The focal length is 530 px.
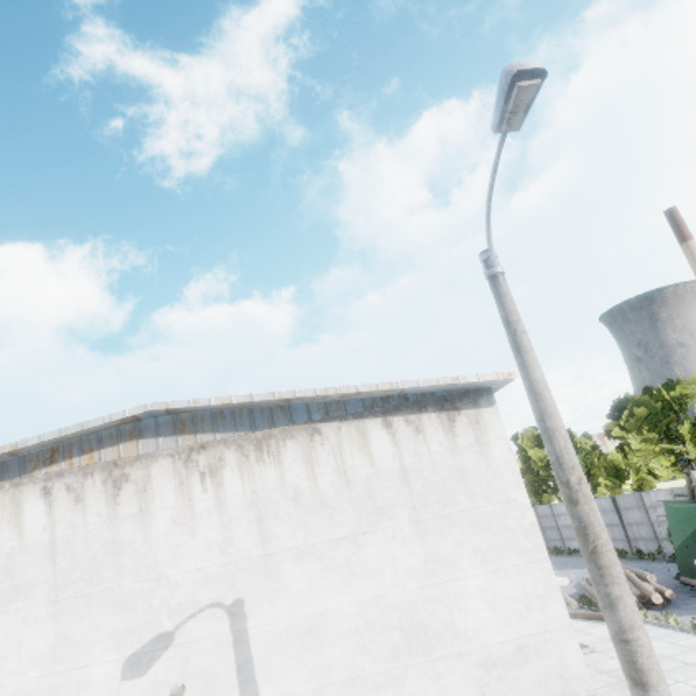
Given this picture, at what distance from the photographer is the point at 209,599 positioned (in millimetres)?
11051

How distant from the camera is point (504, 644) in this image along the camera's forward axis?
11535mm

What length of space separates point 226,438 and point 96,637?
4.83 m

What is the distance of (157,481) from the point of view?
461 inches

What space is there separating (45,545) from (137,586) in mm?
2242

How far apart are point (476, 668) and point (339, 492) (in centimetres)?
447

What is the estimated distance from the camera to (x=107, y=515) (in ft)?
37.2

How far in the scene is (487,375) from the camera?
42.5 ft

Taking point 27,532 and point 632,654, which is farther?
point 27,532

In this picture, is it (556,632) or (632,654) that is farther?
(556,632)

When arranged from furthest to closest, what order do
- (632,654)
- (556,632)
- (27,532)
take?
(556,632) → (27,532) → (632,654)

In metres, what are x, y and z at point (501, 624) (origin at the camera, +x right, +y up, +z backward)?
(3.20, -5.97, -11.66)

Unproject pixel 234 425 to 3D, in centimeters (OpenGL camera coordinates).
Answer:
(-276, -192, -1239)

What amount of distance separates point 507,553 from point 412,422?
352 cm

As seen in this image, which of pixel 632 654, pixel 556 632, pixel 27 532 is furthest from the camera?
pixel 556 632

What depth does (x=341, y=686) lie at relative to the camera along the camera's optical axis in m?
10.8

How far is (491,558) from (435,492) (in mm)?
1801

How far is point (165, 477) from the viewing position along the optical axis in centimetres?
1177

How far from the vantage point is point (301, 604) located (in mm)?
11265

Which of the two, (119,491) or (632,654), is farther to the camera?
(119,491)

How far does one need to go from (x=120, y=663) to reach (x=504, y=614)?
811 cm

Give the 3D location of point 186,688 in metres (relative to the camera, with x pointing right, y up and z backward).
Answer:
(-3.30, -6.95, -10.45)

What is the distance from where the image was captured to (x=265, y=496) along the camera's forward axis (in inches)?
469
